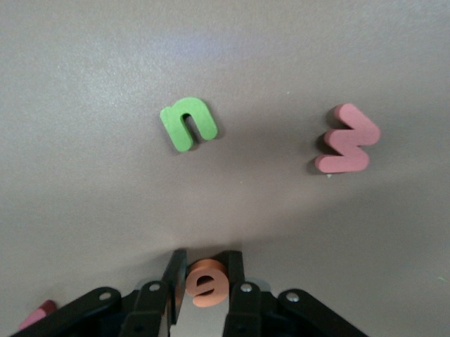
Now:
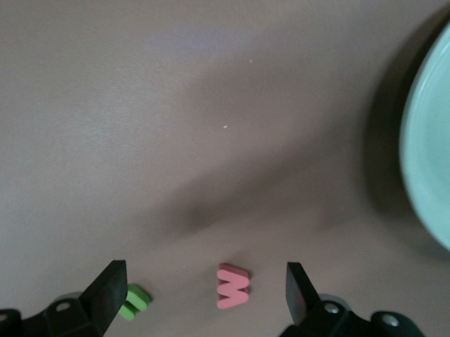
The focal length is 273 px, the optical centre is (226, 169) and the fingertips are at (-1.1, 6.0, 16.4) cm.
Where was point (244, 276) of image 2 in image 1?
[374, 125]
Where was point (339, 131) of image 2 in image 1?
out of view
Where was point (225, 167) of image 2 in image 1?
out of view
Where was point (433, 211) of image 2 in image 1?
out of view
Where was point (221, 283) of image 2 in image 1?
[339, 128]
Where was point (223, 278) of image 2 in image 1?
[346, 119]
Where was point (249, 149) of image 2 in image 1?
out of view
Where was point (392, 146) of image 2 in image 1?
out of view
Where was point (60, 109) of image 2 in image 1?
out of view
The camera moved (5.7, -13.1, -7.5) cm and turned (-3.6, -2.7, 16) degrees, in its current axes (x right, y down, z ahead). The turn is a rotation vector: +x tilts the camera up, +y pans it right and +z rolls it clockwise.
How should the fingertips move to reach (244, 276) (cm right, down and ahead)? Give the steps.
Same point in image 1: (374, 125)
Lens distortion: small
Without the rotation = (374, 125) rotated by (3.6, 2.7, -16) degrees = (372, 63)
Shift in y = 63 - 276 = -213 px
Pixels from centre = 63 - 169 = -106 px
Depth = (focal length × move down - pixels from centre × move ahead) / shift = (273 × (-13.1) - (-106) × (-7.5)) / (-213) = (-3576.3 - 795) / (-213) = -4371.3 / (-213) = 20.5 cm
Right of the camera = (x - centre x) × depth / focal length = (244 - 226) × 20.5 / 273 = 1.4 cm
Down from the camera = (y - centre y) × depth / focal length = (276 - 169) × 20.5 / 273 = 8.0 cm
From the fingertips = (right, down, depth) - fingertips = (1.4, 8.0, 20.5) - (-1.1, 6.0, 16.4) = (2.5, 2.0, 4.1) cm
Would closing now pinch that exact spot? no
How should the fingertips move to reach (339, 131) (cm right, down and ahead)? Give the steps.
Same point in image 1: out of view, so can't triangulate
Depth by eye ≈ 18.1 cm
Right of the camera = (x - centre x) × depth / focal length = (339 - 226) × 18.1 / 273 = 7.5 cm
Down from the camera = (y - centre y) × depth / focal length = (131 - 169) × 18.1 / 273 = -2.5 cm
From the fingertips = (right, down, depth) - fingertips = (7.5, -2.5, 18.1) - (-1.1, 6.0, 16.4) = (8.6, -8.5, 1.7) cm
Would closing now pinch that exact spot? no
